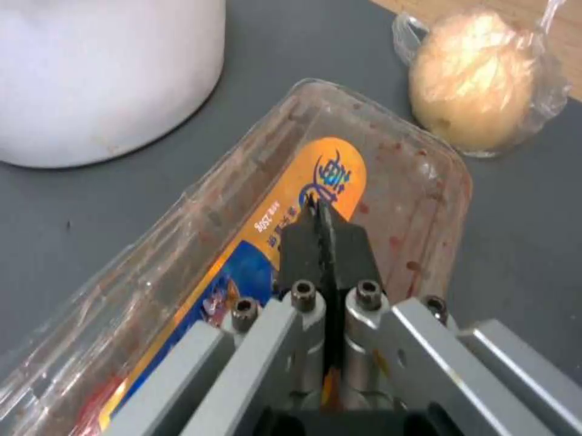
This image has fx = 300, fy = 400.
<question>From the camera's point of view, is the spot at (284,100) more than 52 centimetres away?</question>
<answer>Nope.</answer>
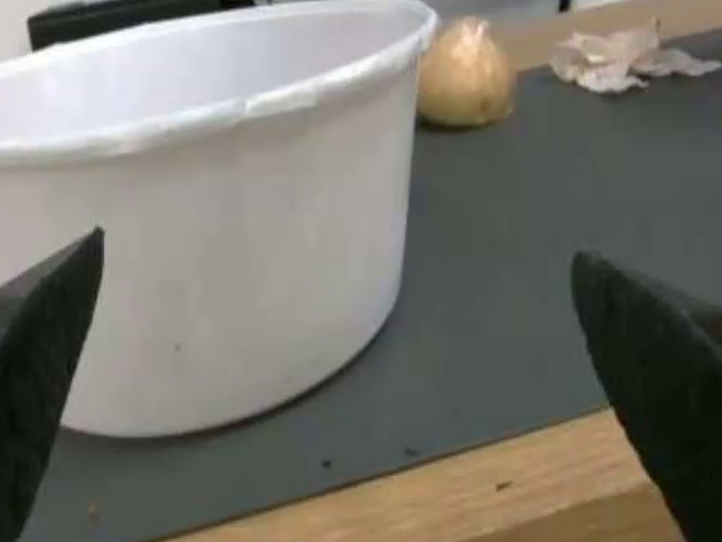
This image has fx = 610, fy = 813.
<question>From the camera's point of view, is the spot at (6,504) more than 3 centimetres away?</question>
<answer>Yep.</answer>
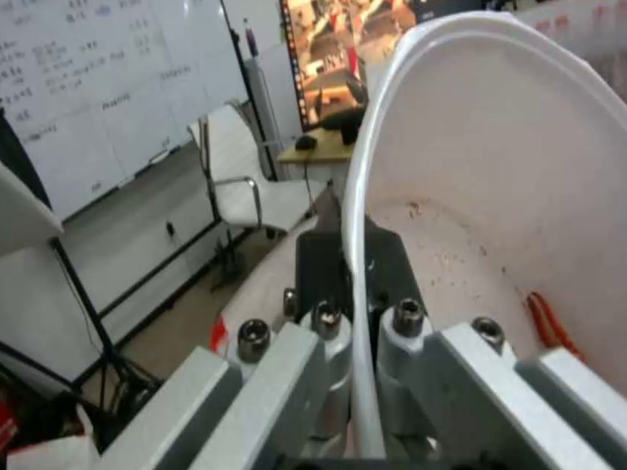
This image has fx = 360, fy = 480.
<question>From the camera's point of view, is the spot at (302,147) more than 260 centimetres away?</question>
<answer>Nope.</answer>
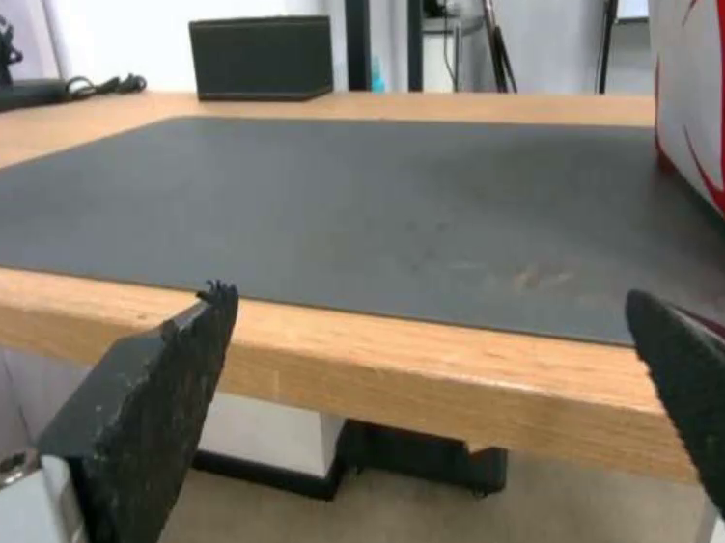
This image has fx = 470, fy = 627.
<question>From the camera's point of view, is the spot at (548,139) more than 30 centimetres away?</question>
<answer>Yep.</answer>
